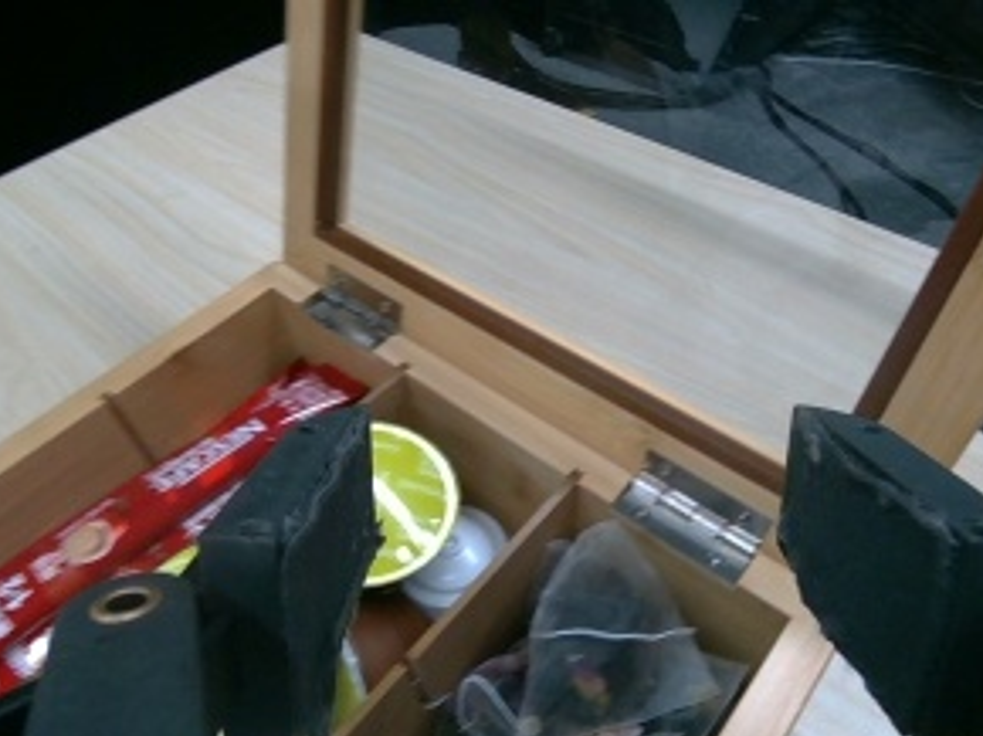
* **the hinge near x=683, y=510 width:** 0.019 meters.
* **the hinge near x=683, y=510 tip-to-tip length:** 0.037 meters.
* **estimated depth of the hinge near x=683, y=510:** 0.203 meters.
